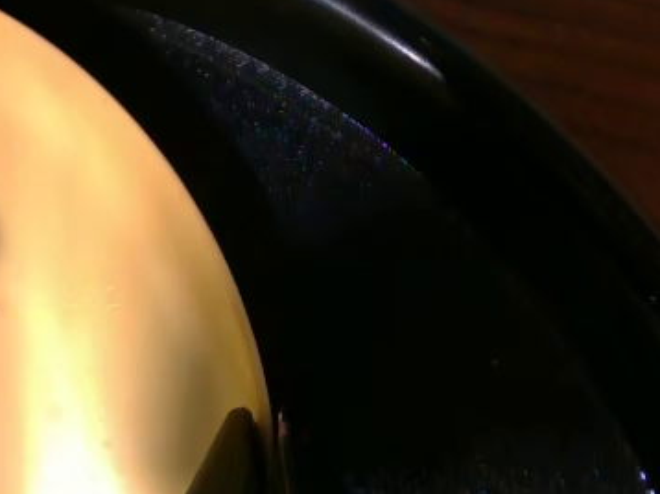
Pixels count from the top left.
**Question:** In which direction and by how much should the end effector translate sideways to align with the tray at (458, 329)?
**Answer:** 40 millimetres right, more or less.

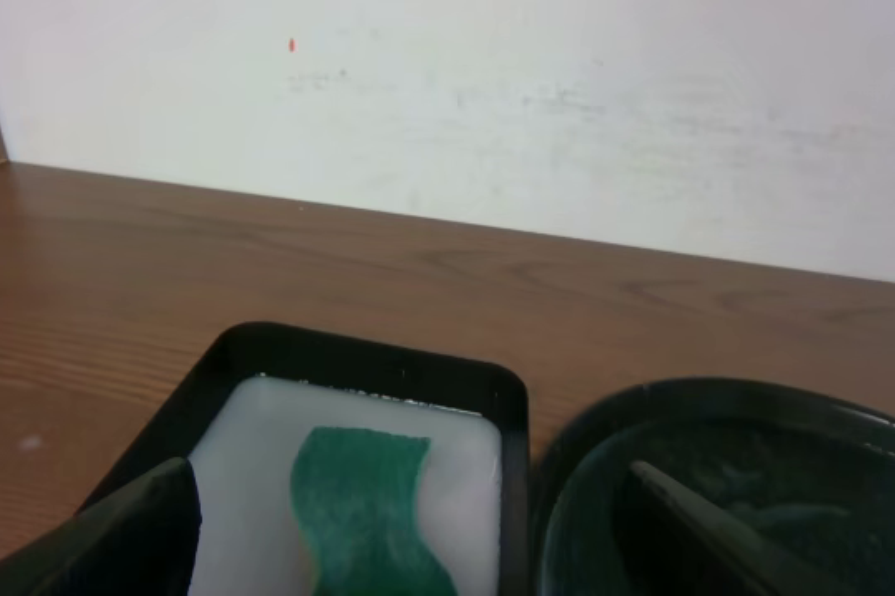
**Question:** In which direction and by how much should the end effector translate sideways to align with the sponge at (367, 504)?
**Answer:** 19 millimetres left, more or less.

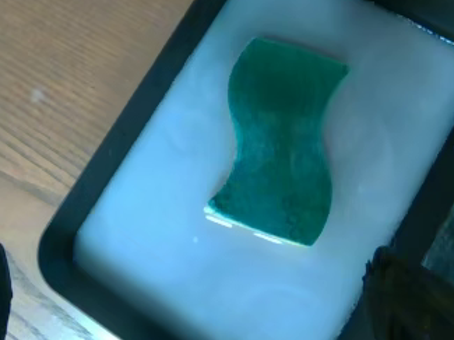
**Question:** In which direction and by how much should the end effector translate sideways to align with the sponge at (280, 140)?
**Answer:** 54 millimetres right, more or less.

